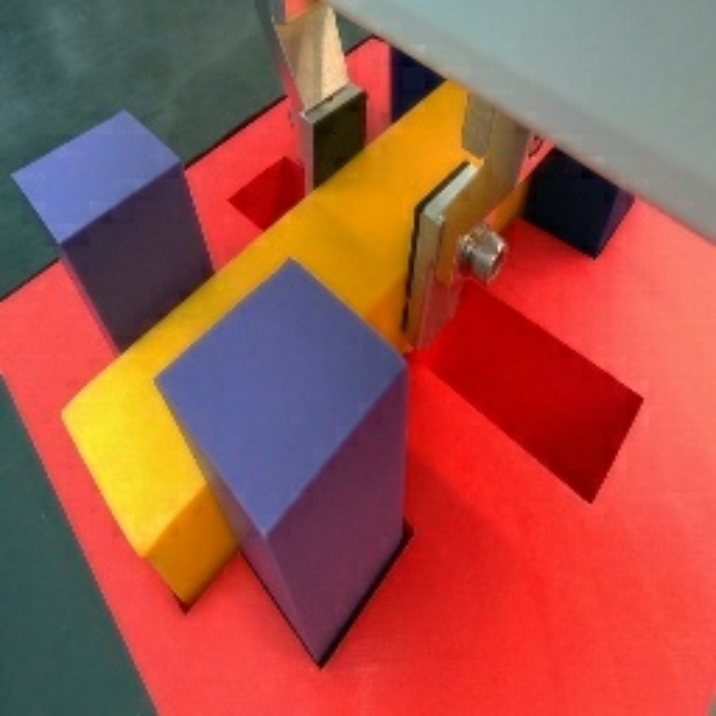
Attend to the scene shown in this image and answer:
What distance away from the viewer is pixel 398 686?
9.6 centimetres

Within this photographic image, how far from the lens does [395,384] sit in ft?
0.233

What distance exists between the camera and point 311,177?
134 millimetres

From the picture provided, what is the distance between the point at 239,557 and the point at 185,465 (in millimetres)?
29

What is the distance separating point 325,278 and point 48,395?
4.02 inches

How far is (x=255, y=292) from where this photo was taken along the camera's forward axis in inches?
3.20

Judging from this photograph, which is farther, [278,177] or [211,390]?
[278,177]

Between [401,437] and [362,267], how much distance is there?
0.050 m

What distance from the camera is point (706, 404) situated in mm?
123

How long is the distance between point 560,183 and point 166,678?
16.2 centimetres

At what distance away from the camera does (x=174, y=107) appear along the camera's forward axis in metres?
0.303

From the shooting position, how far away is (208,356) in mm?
75

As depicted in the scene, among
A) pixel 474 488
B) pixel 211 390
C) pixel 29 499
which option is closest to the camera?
pixel 211 390

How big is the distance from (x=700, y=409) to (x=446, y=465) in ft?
0.240

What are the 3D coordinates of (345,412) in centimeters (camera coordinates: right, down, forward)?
(-0.1, 0.6, 6.8)

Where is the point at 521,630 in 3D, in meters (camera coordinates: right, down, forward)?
(0.039, 0.046, 0.099)

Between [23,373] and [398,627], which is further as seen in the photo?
[23,373]

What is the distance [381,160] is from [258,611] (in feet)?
0.348

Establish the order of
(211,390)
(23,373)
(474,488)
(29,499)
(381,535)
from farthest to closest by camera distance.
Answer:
1. (29,499)
2. (23,373)
3. (474,488)
4. (381,535)
5. (211,390)

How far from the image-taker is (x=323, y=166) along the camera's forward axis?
0.134 meters

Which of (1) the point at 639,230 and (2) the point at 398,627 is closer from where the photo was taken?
(2) the point at 398,627

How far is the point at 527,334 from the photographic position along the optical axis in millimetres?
147

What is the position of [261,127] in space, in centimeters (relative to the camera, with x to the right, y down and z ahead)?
(-4.5, -8.9, 22.1)
